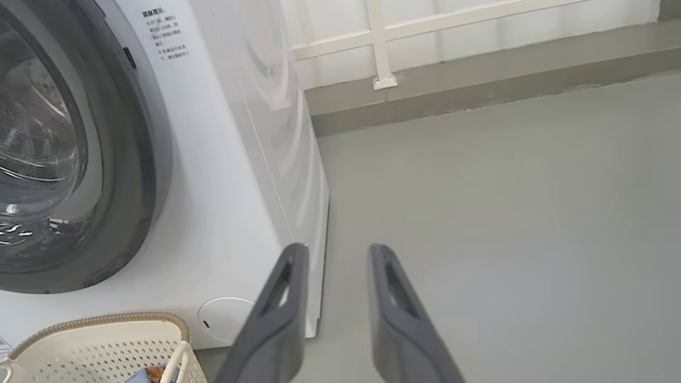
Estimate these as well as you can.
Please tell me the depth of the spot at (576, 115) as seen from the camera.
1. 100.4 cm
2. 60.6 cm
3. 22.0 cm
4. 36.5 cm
1. 100.4 cm
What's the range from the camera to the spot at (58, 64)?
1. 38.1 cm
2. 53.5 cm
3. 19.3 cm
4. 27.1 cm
1. 38.1 cm
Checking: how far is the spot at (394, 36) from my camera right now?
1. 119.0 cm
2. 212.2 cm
1. 119.0 cm
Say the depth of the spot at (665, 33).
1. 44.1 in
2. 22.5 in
1. 44.1 in
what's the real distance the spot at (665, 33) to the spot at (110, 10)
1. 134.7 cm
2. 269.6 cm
1. 134.7 cm
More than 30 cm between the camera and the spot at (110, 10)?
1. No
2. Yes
2. Yes
